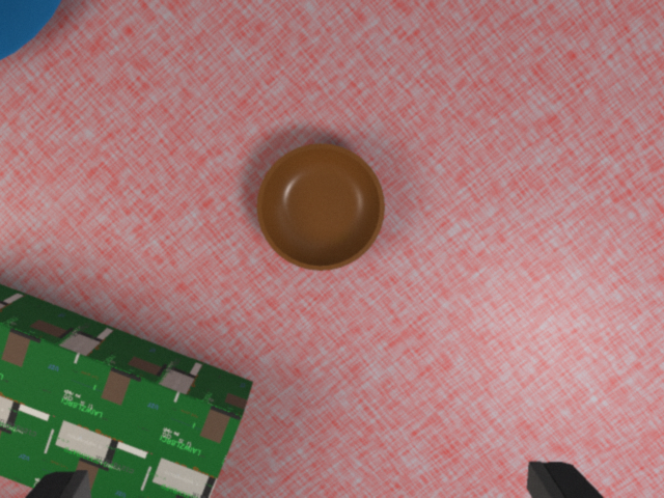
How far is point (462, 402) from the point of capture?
1.385ft

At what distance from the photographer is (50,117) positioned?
15.18 inches

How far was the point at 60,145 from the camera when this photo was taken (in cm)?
38.9

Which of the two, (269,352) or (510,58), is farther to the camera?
(269,352)

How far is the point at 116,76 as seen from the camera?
38.1cm

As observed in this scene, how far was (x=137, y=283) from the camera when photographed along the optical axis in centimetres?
40.7

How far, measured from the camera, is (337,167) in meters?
0.385

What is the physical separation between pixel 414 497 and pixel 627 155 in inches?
10.42

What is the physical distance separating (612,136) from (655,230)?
6.6cm

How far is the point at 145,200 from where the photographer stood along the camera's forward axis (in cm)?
39.6

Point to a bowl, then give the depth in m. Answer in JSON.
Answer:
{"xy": [321, 206], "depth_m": 0.392}

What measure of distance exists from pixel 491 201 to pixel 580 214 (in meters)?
0.056

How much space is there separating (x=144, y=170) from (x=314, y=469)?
0.765 ft

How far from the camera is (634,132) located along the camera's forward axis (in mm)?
387

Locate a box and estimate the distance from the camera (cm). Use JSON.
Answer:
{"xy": [57, 394], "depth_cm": 36.6}

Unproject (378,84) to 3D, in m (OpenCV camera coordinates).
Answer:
(0.028, -0.100, 0.382)

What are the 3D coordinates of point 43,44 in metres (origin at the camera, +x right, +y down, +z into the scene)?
(-0.178, -0.127, 0.377)
